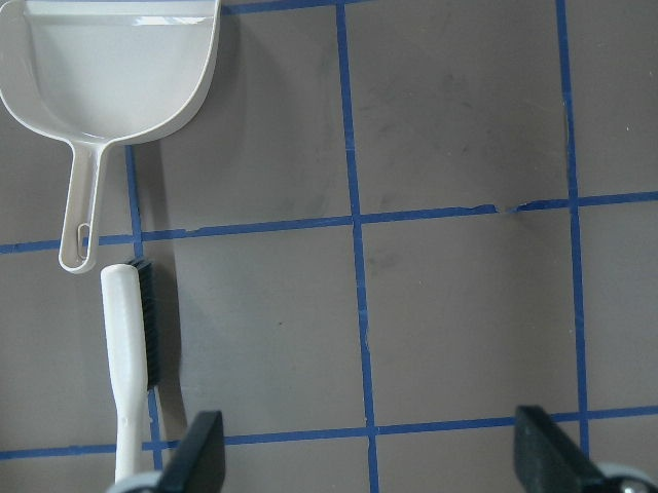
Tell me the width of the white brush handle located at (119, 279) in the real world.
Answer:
Side to side, the width of the white brush handle located at (119, 279) is about 3.5 centimetres.
